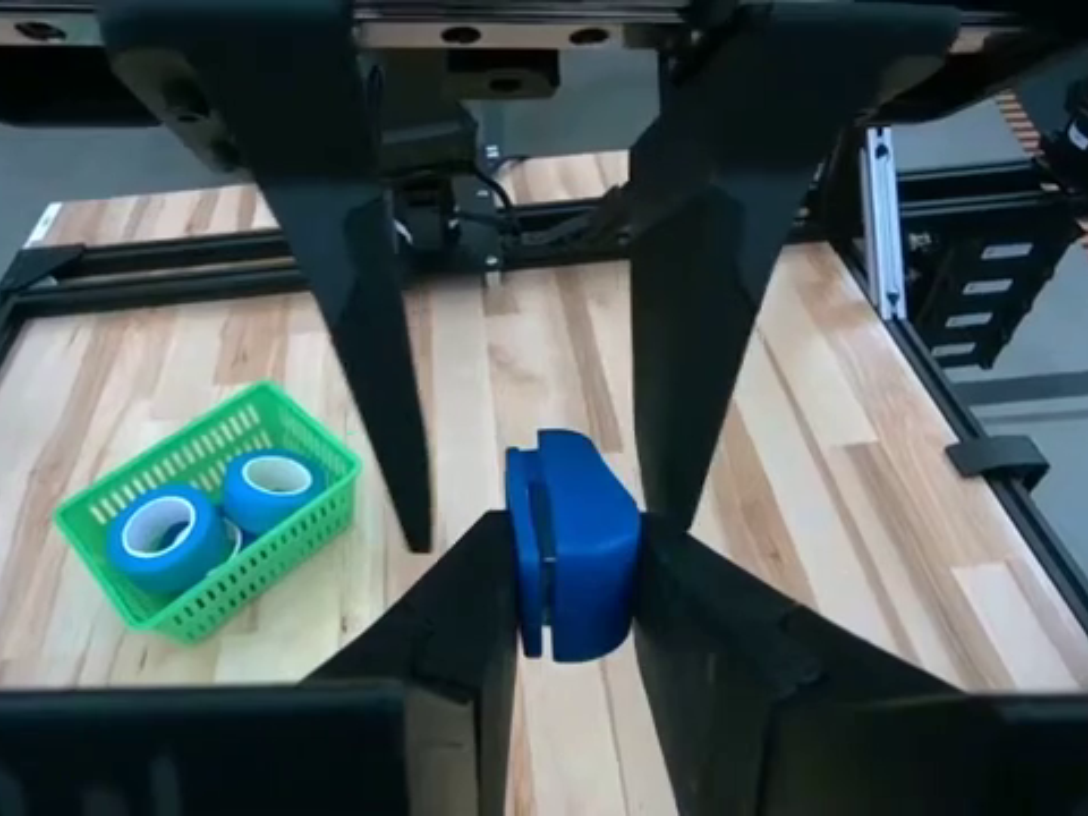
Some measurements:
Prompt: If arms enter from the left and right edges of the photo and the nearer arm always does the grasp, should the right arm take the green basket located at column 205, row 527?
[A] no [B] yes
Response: [A] no

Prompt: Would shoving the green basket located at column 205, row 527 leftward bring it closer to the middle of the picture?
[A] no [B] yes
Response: [A] no

